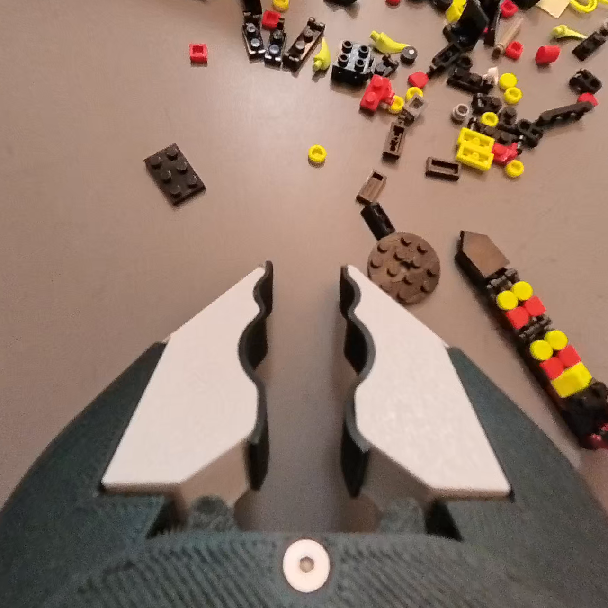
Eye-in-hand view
The spot at (179,492) and the spot at (592,164): which of them is farther from the lens? spot at (592,164)
If I'm looking through this camera, how far away is the round plate @ (404,268), in meters? Just the number. 0.166
What's nearer the camera in this picture, the spot at (21,45) or the spot at (435,396)? spot at (435,396)
